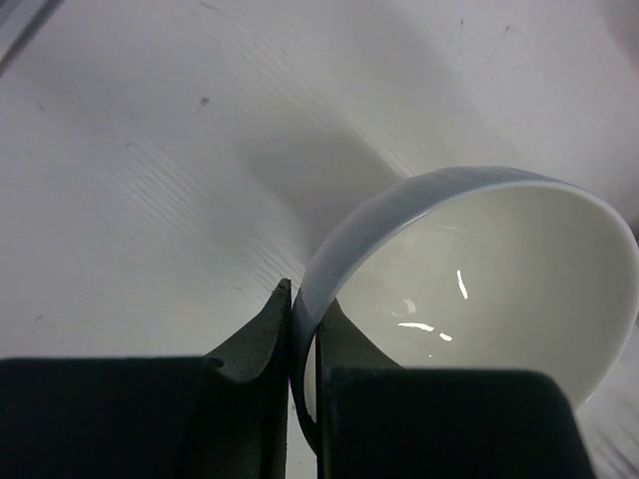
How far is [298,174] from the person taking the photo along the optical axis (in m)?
0.235

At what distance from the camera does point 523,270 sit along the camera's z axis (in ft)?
0.548

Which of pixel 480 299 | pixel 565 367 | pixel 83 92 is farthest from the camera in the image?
pixel 83 92

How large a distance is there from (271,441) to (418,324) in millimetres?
119

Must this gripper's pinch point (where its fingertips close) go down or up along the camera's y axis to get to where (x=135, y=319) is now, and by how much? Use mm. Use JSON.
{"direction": "down", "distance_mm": 24}

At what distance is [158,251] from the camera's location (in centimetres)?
23.5

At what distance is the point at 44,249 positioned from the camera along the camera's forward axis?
22.5cm

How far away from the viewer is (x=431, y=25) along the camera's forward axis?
0.728 ft

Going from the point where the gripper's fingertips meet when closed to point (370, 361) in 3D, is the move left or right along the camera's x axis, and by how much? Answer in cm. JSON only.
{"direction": "right", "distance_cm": 1.7}

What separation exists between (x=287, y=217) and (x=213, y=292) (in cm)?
6.8

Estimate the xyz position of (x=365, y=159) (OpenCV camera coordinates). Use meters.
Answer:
(0.024, -0.051, 0.238)

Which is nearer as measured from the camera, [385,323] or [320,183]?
[385,323]

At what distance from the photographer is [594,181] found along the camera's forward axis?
26.4cm

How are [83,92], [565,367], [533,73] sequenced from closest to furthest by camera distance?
[565,367], [83,92], [533,73]

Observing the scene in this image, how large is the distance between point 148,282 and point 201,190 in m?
0.067

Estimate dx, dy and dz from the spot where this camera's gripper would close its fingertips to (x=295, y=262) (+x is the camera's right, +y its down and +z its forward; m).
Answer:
(-0.012, -0.012, 0.101)

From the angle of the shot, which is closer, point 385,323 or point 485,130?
point 385,323

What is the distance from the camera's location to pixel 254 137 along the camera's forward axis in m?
0.225

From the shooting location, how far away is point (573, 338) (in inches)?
6.23

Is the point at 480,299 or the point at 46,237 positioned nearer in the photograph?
the point at 480,299

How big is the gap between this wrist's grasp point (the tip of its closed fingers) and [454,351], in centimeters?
8.1

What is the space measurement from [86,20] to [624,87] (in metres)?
0.320

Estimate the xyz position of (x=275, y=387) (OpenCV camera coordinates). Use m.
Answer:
(-0.012, 0.033, 0.089)

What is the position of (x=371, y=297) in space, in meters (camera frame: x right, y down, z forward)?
(0.022, 0.026, 0.184)

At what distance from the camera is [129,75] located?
20.7cm

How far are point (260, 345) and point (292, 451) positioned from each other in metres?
0.240

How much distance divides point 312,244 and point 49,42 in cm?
17.7
